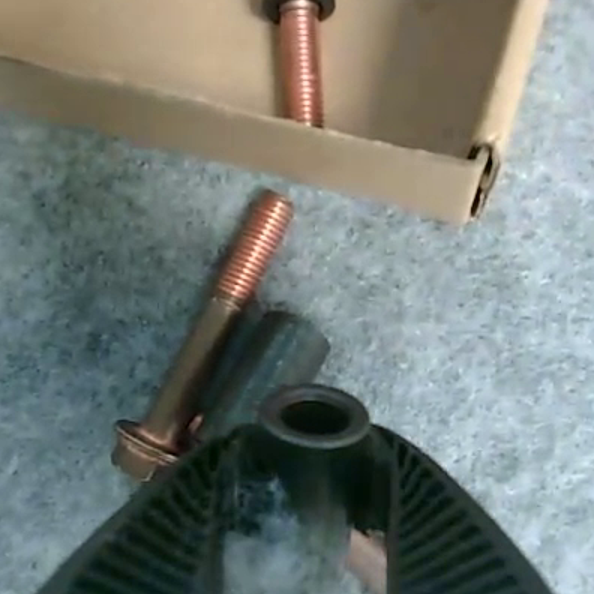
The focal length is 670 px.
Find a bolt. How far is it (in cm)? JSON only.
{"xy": [152, 443], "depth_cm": 15.6}
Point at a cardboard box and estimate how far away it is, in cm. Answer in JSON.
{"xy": [144, 48], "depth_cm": 17.4}
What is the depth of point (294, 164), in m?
0.150
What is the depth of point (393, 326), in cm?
16.4
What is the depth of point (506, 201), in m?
0.163
